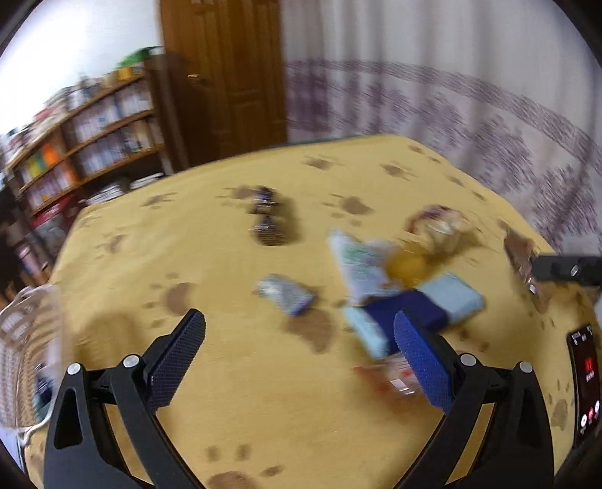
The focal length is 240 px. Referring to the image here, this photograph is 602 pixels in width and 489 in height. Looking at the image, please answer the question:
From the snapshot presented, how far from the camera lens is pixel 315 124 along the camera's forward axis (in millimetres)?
1235

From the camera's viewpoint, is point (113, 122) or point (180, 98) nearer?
point (113, 122)

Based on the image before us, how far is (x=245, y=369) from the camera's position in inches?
6.61

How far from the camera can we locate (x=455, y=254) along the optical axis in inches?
9.46

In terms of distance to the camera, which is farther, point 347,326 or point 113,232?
point 113,232

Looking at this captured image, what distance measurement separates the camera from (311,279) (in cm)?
23.1

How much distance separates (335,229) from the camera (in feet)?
0.92

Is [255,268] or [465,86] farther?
[465,86]

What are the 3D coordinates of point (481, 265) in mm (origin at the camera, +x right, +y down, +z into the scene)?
(218, 25, 223)

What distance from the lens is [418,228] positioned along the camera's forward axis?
0.21 meters

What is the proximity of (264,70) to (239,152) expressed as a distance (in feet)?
2.10

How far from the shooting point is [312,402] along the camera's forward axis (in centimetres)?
14.8

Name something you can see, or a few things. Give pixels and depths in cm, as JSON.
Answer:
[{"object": "yellow paw-print tablecloth", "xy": [231, 415], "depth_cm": 13.9}]

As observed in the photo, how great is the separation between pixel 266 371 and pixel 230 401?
3.9 centimetres

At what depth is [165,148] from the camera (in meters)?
1.24

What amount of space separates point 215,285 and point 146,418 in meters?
0.20

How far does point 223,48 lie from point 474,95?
1484 millimetres

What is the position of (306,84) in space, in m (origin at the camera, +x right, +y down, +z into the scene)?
(0.032, -0.884, 1.094)
